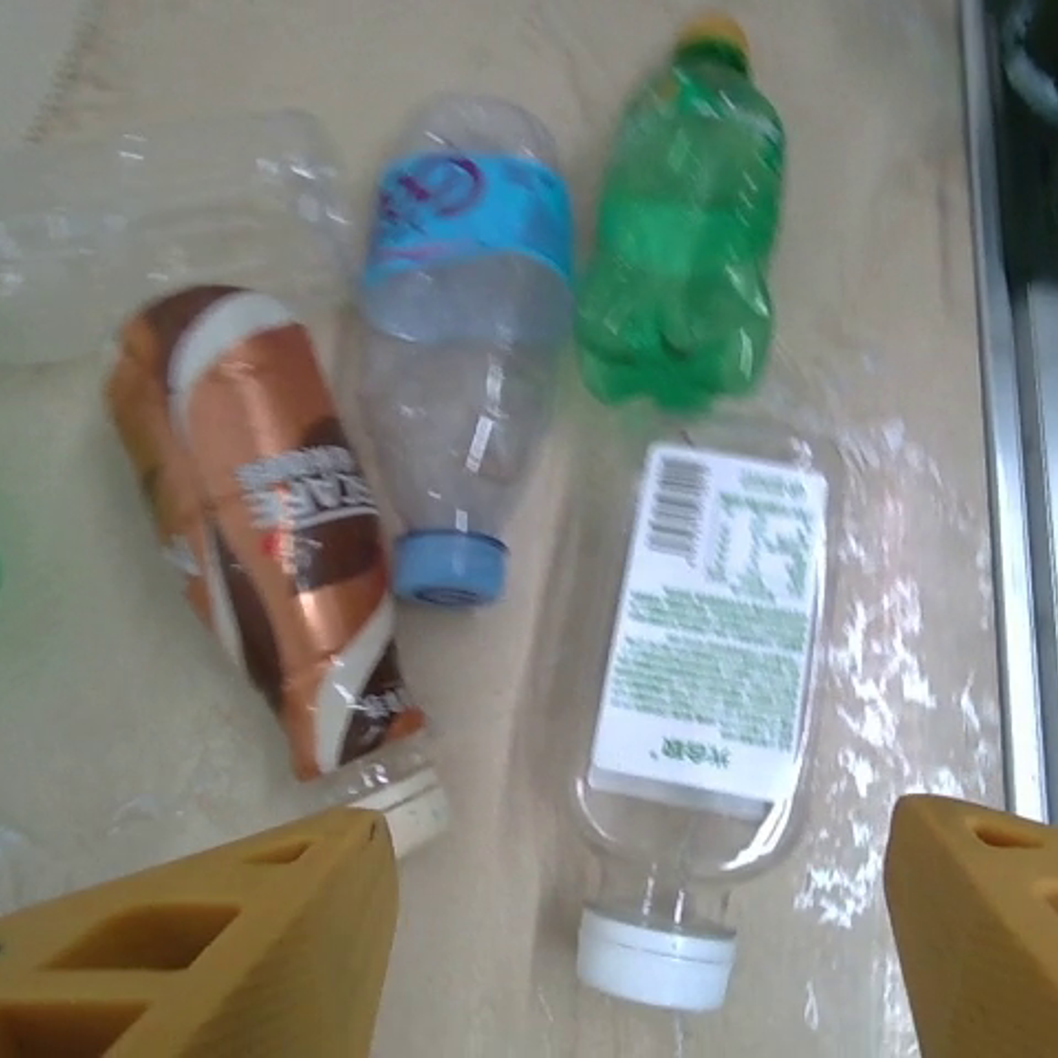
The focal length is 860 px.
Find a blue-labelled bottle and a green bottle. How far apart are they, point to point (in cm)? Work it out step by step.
Blue-labelled bottle: at (459, 329), depth ≈ 26.4 cm
Green bottle: at (679, 223), depth ≈ 25.9 cm
Difference across the image ≈ 7.4 cm
Depth difference = 26.4 - 25.9 = 0.5 cm
Straight-line distance = √(difference across the image² + depth difference²) = √(7.4² + 0.5²) = 7.4 cm
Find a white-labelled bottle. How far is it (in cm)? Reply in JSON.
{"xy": [713, 640], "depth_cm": 23.3}
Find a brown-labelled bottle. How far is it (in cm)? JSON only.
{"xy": [261, 530], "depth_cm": 22.3}
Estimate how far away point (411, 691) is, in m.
0.265
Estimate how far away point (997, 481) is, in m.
0.296
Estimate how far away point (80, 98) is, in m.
0.330
